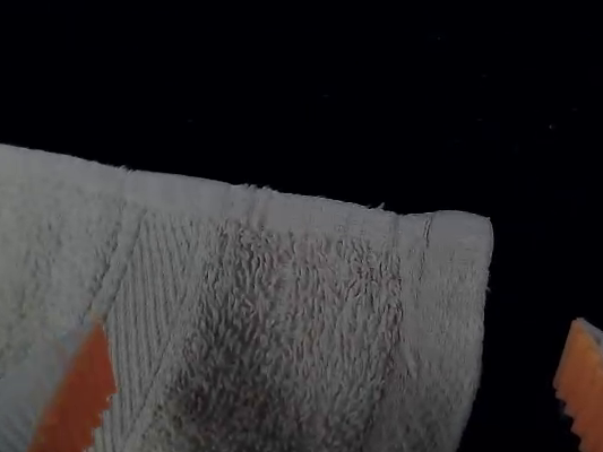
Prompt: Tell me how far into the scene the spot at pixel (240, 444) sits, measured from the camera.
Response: 121 millimeters.

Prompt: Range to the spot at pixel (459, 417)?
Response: 109 millimeters.

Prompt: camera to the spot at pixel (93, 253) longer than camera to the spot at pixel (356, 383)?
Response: Yes.

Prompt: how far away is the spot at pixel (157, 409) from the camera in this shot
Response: 130 millimeters.

